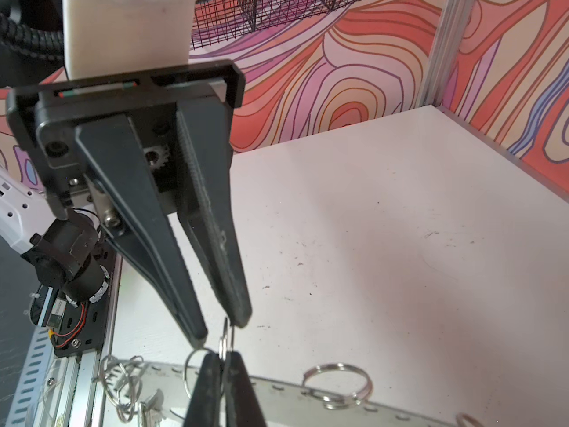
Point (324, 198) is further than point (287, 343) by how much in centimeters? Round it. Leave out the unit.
17
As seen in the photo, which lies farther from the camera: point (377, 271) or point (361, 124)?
point (361, 124)
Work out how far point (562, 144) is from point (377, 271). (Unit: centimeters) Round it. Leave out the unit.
37
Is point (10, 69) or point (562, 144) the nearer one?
point (10, 69)
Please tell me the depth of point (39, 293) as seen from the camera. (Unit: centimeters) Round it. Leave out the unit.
42
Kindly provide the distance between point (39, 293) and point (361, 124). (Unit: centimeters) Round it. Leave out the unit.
72
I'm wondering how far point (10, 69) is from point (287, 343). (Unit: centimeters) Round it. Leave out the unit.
38
